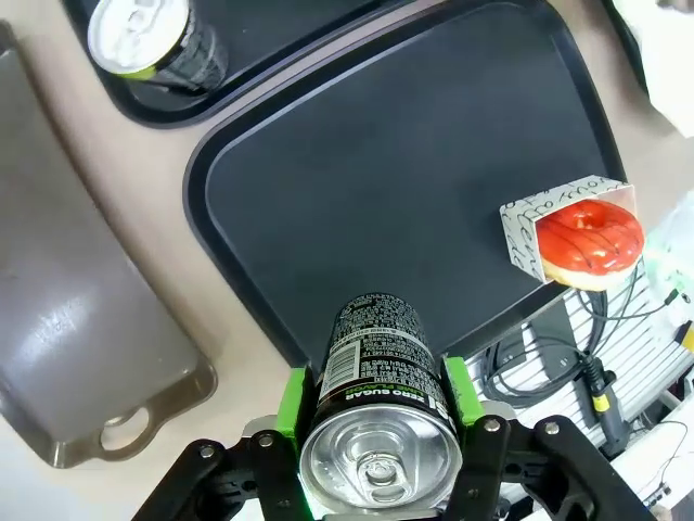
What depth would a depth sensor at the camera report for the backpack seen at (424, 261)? not visible
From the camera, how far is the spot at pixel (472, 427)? 0.100 m
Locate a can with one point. (380, 380)
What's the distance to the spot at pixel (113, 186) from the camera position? 0.266 m
